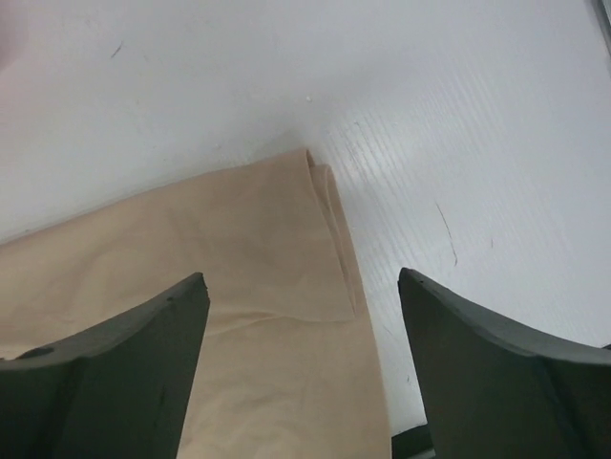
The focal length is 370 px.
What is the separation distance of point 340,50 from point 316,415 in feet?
0.899

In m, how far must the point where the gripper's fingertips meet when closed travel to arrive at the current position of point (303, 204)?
0.119

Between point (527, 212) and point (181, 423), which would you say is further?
point (527, 212)

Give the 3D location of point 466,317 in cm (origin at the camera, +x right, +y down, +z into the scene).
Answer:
(3.9, 2.0, 9.1)

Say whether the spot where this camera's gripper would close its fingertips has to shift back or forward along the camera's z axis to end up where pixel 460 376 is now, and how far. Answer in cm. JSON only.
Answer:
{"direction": "back", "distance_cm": 5.9}

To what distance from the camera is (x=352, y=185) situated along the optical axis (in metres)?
0.259

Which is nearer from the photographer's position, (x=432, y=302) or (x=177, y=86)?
(x=432, y=302)

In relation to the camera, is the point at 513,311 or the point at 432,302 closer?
the point at 432,302

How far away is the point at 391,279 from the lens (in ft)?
0.887

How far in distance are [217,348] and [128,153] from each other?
0.518 feet

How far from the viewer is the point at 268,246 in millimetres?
268

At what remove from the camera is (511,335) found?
7.9 centimetres

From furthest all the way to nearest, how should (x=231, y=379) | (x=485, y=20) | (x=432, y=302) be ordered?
(x=231, y=379), (x=485, y=20), (x=432, y=302)

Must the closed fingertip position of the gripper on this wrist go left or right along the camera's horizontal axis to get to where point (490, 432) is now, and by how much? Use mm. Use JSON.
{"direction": "right", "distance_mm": 39}

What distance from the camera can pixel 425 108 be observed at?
9.85 inches

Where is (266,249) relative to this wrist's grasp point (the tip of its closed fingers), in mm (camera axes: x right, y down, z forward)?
(-29, -8, 119)

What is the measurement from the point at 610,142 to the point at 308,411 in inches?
11.71

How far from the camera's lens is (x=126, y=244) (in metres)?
0.269

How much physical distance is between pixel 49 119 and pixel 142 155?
0.227 feet

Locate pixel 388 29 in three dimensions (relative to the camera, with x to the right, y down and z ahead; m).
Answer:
(0.053, -0.137, 0.242)

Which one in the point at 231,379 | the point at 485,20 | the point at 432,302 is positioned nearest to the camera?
the point at 432,302

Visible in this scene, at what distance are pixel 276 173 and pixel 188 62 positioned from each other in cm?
9.4

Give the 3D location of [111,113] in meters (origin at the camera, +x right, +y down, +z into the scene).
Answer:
(-0.137, -0.085, 0.252)

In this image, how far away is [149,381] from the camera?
92 mm

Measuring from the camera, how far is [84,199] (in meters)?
0.262

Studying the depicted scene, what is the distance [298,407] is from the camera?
0.295 meters

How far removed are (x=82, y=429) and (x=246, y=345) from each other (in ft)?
0.733
